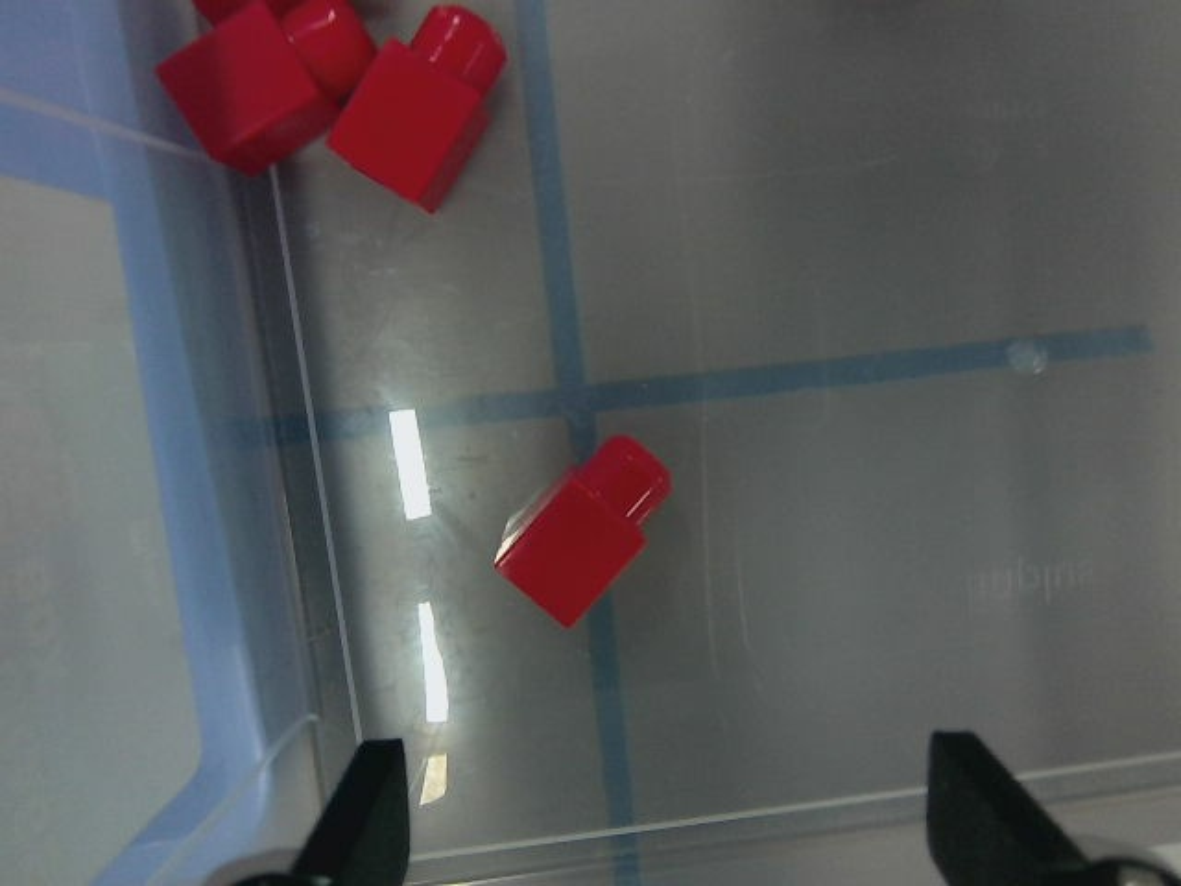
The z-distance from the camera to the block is 25.9 cm.
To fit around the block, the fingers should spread 3.4 cm.
